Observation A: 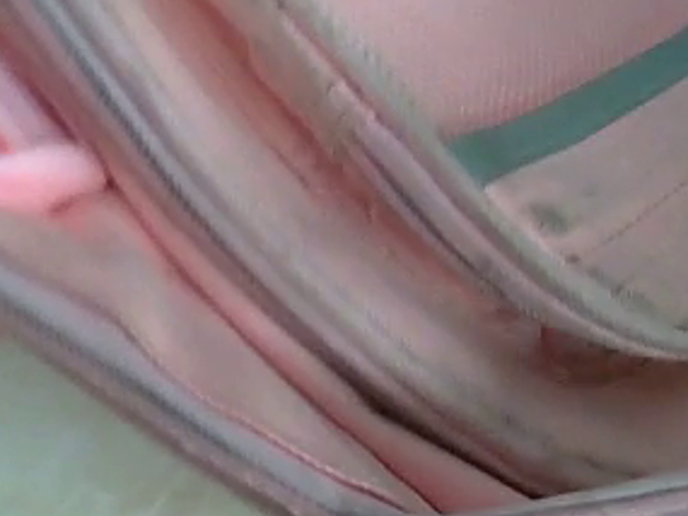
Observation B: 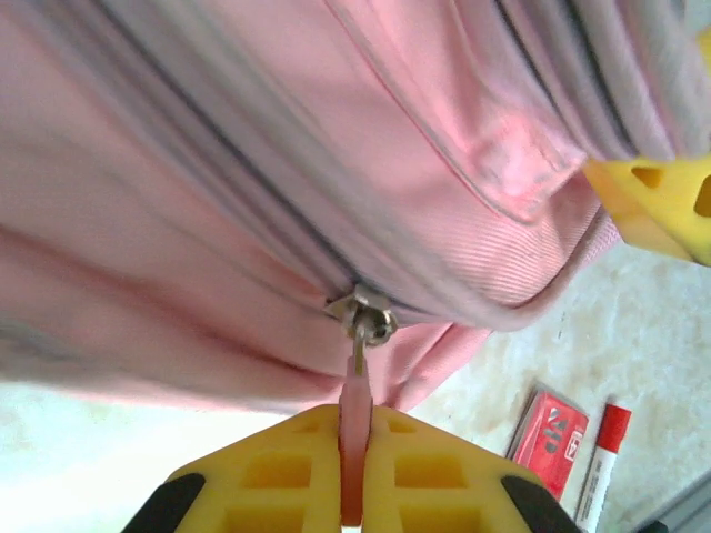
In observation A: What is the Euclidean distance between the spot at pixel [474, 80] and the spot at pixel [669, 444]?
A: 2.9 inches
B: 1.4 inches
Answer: A
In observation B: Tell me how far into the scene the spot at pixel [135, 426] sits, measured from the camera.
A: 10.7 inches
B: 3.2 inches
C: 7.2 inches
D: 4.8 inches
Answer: C
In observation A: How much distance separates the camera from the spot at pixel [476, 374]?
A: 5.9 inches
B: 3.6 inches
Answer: A
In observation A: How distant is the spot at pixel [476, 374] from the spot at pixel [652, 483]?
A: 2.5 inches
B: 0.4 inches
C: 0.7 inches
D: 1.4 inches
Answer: D
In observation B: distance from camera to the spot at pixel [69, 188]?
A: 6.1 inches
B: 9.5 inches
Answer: A
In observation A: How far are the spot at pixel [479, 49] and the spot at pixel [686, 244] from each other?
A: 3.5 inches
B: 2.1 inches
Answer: B
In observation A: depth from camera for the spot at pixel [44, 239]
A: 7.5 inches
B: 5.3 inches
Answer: B
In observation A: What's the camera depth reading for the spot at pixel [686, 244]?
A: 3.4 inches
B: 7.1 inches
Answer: B
